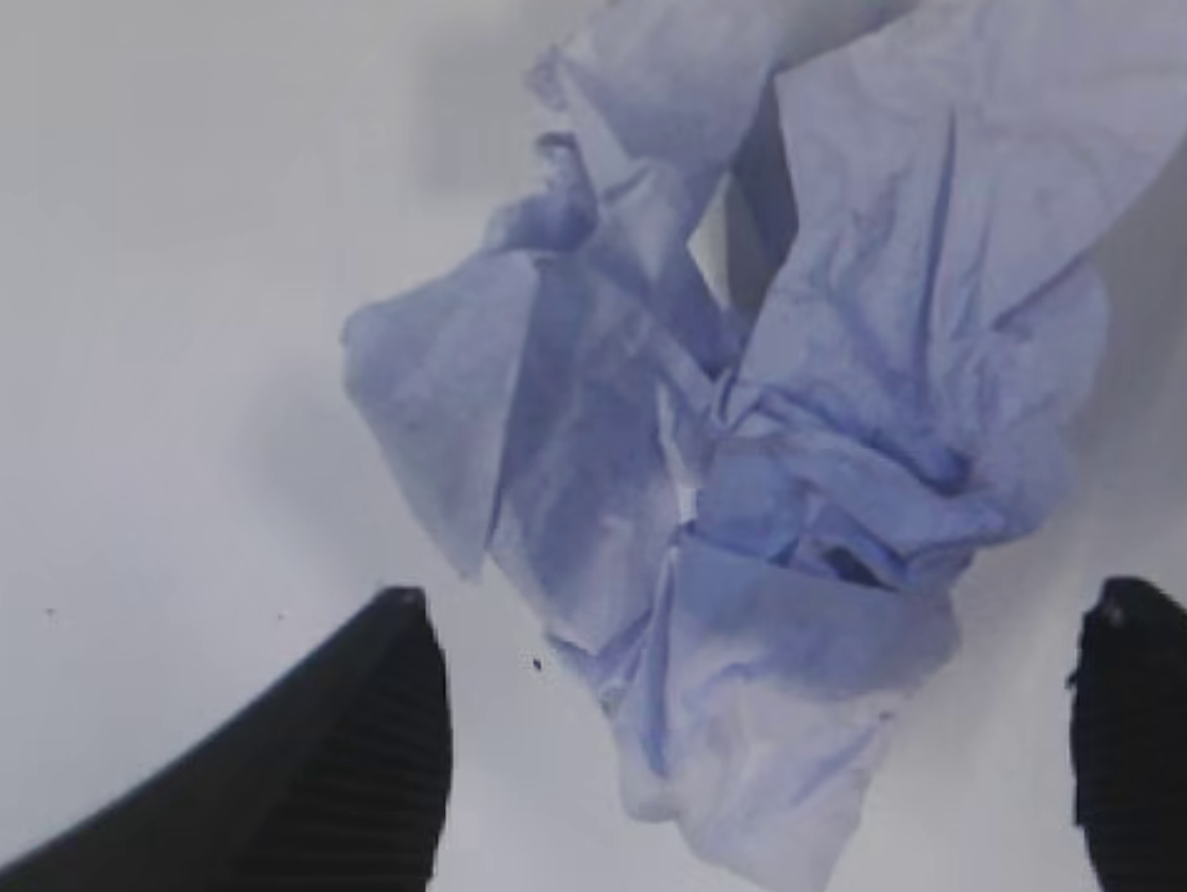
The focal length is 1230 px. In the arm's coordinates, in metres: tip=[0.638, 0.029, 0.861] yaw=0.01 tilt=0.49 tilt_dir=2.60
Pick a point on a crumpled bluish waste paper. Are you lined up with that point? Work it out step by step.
Crumpled bluish waste paper: pixel (787, 437)
Spot straight below the gripper: (800, 575)
Error right in the picture ≈ -0.003 m
Error up in the picture ≈ 0.015 m
Picture right, in the arm's axes = (cos(yaw), sin(yaw)) = (cos(0.01), sin(0.01)) = (1.000, 0.010)
Picture up, in the arm's axes = (-sin(yaw), cos(yaw)) = (-0.010, 1.000)
Move = error right * picture right + error up * picture up = -0.003 * (1.000, 0.010) + 0.015 * (-0.010, 1.000) = (-0.003, 0.015) m
Target = tip + move = (0.638, 0.029) + (-0.003, 0.015) = (0.635, 0.044) m
Length of the move = sqrt((-0.003)^2 + 0.015^2) = 0.015 m
Lined up (within 0.02 m)? 0.015 < 0.02, so yes
